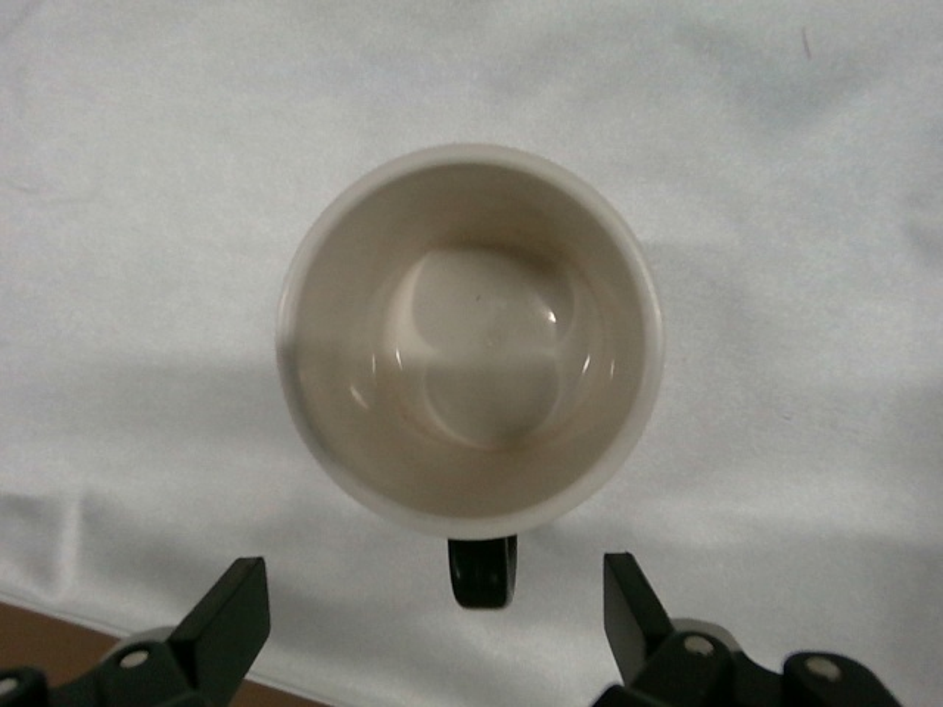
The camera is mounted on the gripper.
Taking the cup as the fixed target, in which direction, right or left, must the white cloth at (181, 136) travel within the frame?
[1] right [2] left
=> 1
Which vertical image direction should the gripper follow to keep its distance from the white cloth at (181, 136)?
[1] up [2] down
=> 2
